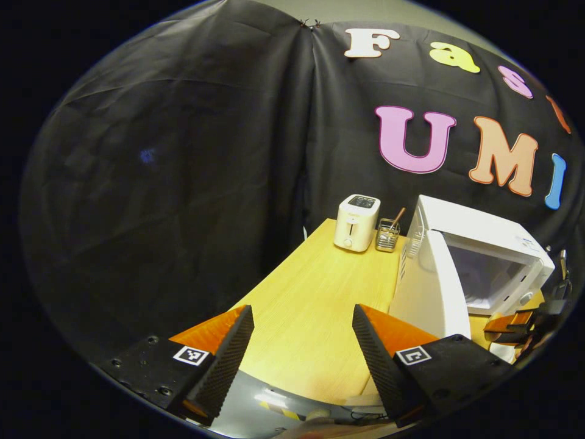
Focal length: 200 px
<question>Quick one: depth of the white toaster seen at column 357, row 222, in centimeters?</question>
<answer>56.7 cm</answer>
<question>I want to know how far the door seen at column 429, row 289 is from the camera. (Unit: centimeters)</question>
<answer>18.9 cm</answer>
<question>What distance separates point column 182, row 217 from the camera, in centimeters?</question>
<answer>43.3 cm</answer>
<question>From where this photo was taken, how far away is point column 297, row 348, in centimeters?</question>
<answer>28.7 cm</answer>
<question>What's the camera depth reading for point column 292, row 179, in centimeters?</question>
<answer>79.0 cm</answer>
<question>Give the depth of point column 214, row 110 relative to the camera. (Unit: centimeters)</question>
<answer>42.8 cm</answer>
